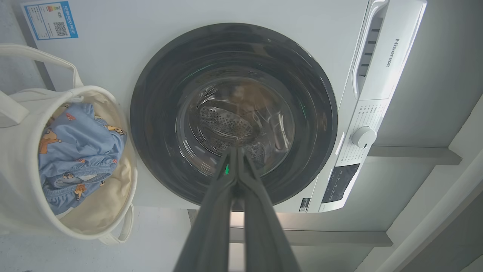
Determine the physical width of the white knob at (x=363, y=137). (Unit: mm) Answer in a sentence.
The true width of the white knob at (x=363, y=137) is 52 mm.
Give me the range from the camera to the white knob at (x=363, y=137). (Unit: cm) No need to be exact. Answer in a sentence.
From where the picture was taken, the white knob at (x=363, y=137) is about 46 cm away.
